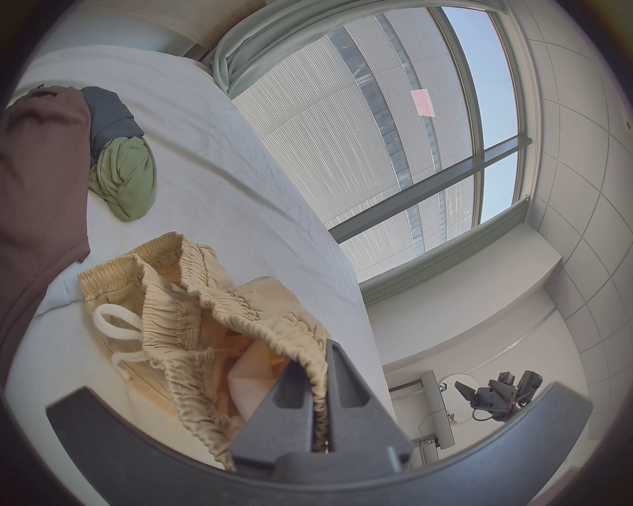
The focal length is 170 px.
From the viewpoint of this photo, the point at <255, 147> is 720 mm away.
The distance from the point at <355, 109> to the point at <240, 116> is 737 mm.
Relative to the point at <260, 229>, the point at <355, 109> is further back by 461 mm.
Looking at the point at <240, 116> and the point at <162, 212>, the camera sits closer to the point at <162, 212>.
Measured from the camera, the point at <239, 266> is 324 mm away.
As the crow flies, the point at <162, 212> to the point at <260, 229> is 265 mm.
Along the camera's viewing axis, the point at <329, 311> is 622 mm out.
